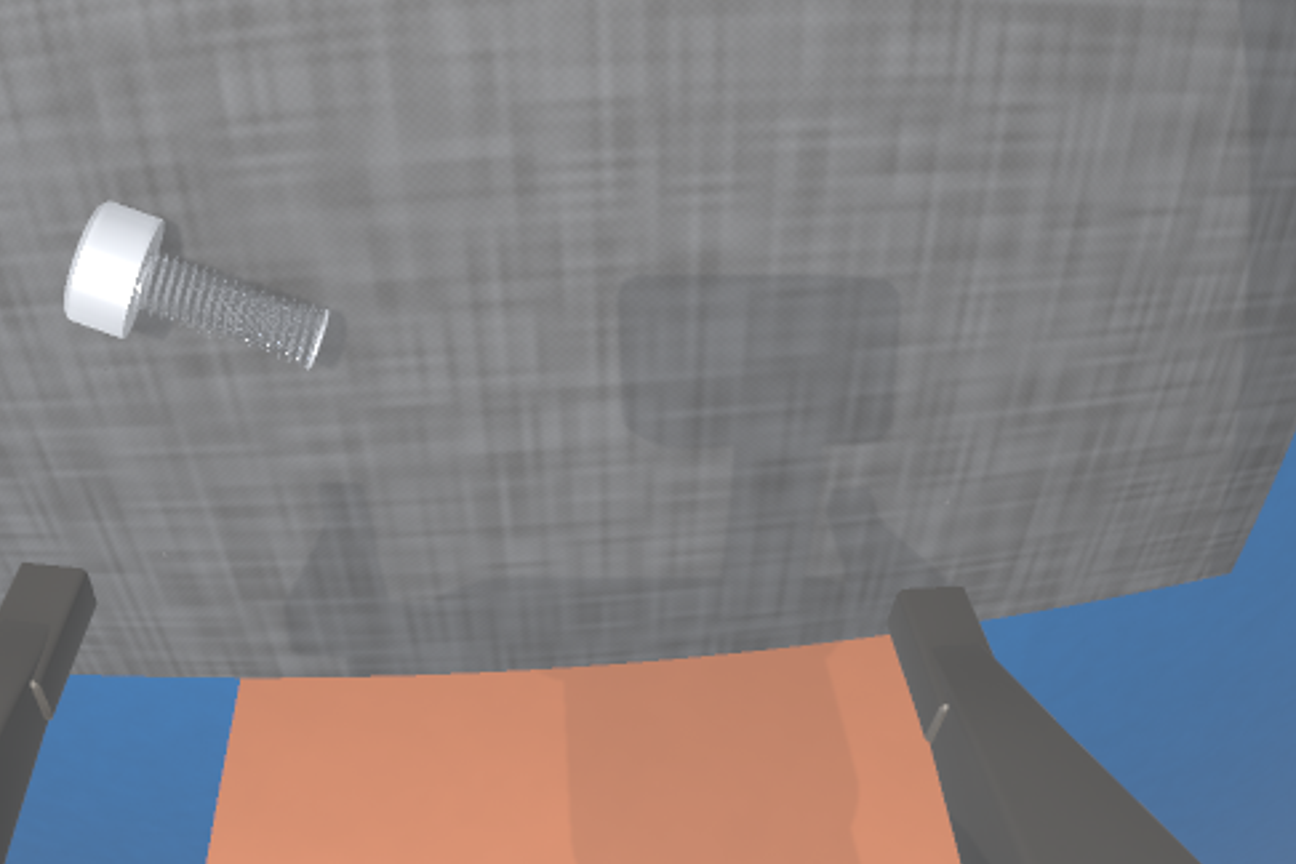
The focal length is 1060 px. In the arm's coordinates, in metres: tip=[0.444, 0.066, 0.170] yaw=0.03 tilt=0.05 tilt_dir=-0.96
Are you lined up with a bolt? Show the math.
Bolt: pixel (142, 281)
Where the gripper would land: (488, 145)
Offset right in the image ≈ -0.081 m
Offset up in the image ≈ -0.025 m
Image right, in the arm's axes = (cos(yaw), sin(yaw)) = (cos(0.03), sin(0.03)) = (1.000, 0.030)
Image up, in the arm's axes = (-sin(yaw), cos(yaw)) = (-0.030, 1.000)
Move = offset right · image right + offset up · image up = -0.081 · (1.000, 0.030) + (-0.025) · (-0.030, 1.000) = (-0.080, -0.027) m
Goal = tip + move = (0.444, 0.066) + (-0.080, -0.027) = (0.364, 0.039) m
Distance to move = √((-0.080)² + (-0.027)²) = 0.084 m
Lined up (within 0.02 m)? 0.084 ≥ 0.02, so no
